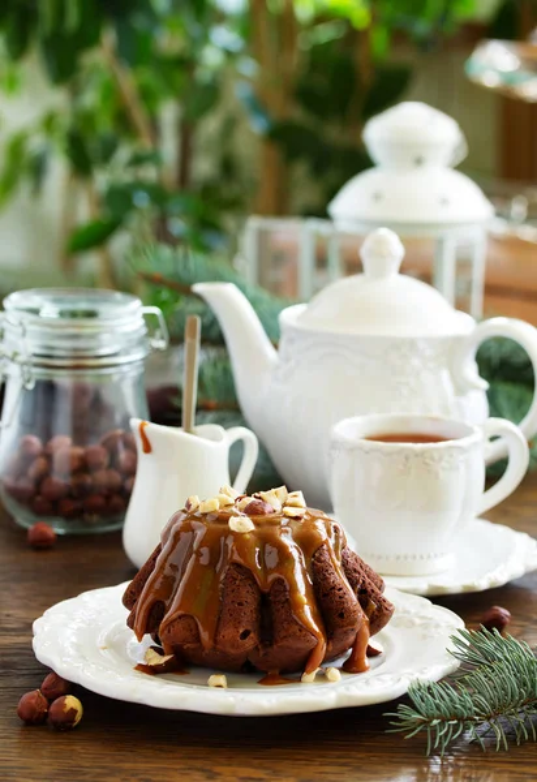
Which is closer to where the photo was taken from, the chocolate bundt cake at (256, 588) or the white creamer pitcher at (179, 476)?
Answer:
the chocolate bundt cake
how wide would u say the white lantern at (398, 203) is
(Unit: centimeters)
Answer:
16.6 centimetres
I'm about to grab the white teacup at (416, 485). How wide is it in centimeters?
Answer:
10.7 centimetres
